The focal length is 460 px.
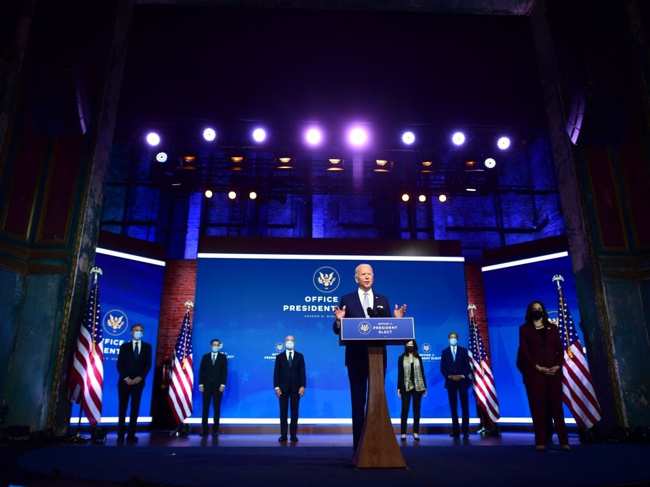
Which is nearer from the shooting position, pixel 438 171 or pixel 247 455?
pixel 247 455

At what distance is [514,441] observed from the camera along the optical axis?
7107 millimetres

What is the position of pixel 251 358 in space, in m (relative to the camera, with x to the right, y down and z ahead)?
(-1.72, 2.68, 10.65)

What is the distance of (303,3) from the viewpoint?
810 centimetres

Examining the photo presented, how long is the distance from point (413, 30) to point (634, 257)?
558 cm

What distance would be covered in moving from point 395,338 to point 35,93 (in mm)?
5569

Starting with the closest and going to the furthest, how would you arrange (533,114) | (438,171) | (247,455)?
1. (247,455)
2. (533,114)
3. (438,171)

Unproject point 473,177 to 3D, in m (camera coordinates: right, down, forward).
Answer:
(4.73, -2.12, 14.61)

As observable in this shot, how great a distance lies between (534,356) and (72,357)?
5.82 m

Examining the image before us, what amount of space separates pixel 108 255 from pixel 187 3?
5.84 meters

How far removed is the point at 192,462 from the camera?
365 centimetres

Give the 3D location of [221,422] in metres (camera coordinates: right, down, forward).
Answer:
(-2.29, 3.96, 10.09)

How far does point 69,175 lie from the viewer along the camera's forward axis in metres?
6.62

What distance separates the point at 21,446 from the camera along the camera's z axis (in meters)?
4.94

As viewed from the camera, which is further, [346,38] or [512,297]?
[512,297]

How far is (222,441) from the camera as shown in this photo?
6.88 metres

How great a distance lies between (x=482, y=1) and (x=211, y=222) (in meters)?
10.4

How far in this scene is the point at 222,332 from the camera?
35.4 ft

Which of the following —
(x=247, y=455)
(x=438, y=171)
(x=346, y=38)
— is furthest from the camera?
(x=438, y=171)

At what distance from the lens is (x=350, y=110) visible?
419 inches

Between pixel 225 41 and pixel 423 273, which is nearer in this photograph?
pixel 225 41

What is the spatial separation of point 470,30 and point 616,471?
8.09m

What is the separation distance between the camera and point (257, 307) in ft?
36.1
